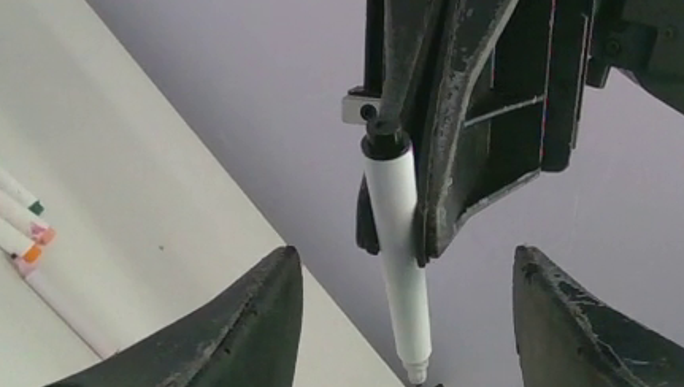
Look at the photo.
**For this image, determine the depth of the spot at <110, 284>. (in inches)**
18.3 in

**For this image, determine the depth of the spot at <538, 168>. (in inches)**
8.0 in

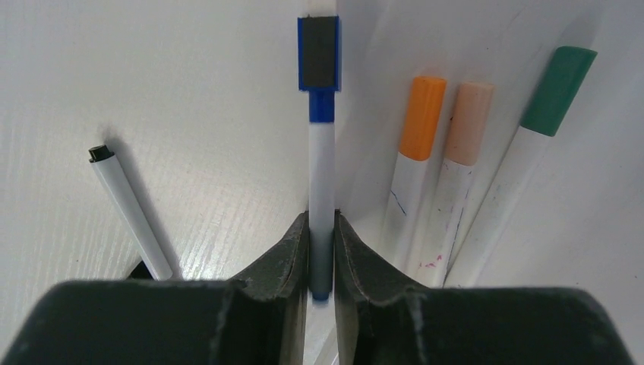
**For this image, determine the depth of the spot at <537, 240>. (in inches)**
5.9 in

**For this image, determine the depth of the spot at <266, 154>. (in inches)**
5.5 in

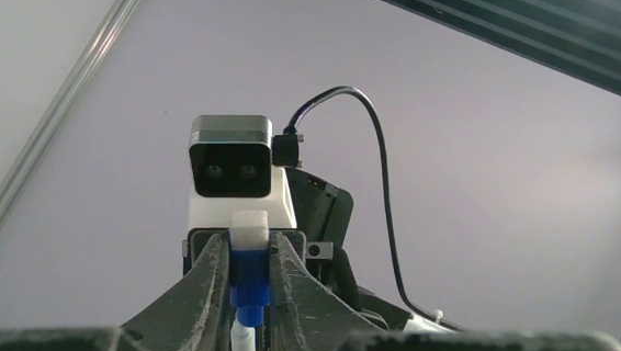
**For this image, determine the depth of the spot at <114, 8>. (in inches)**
35.5 in

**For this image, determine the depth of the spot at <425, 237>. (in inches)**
31.6 in

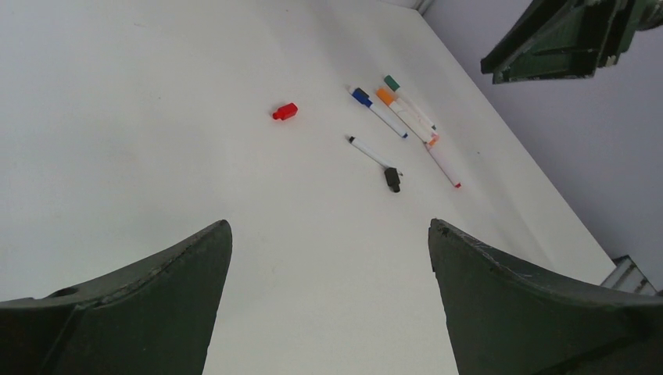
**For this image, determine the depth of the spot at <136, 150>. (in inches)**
11.9 in

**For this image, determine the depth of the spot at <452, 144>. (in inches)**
22.0 in

